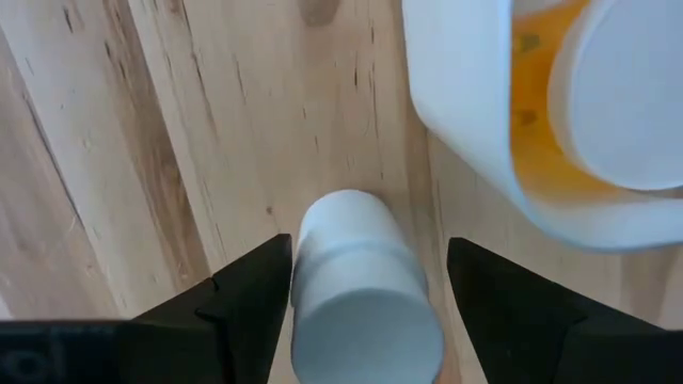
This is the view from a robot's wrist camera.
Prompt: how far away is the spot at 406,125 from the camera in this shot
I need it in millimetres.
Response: 134 mm

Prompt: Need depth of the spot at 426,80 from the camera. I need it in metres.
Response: 0.103 m

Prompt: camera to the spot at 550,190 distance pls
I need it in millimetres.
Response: 75 mm

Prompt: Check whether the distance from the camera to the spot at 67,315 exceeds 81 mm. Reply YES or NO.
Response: YES

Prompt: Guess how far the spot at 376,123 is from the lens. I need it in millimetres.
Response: 134 mm

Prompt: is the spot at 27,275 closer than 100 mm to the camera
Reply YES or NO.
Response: NO

